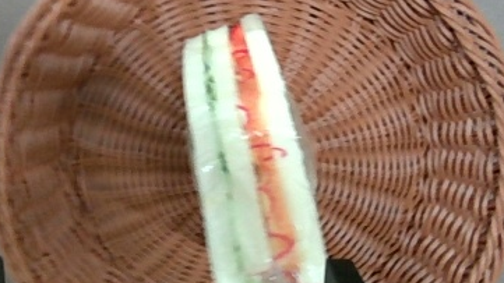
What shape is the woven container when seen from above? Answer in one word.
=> Round
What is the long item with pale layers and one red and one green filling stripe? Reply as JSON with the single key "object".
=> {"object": "sandwich"}
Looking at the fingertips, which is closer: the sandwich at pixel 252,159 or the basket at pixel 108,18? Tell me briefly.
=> Looks like the sandwich.
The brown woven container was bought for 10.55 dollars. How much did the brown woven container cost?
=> 10.55 dollars
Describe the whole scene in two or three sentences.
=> A brown wicker basket fills most of the view, seen from above. Inside it lies a long sandwich in clear wrapping, with white bread and red and green filling. Nothing else is visible in the basket, apart from dark shapes at the bottom edge of the photo that are probably the gripper.
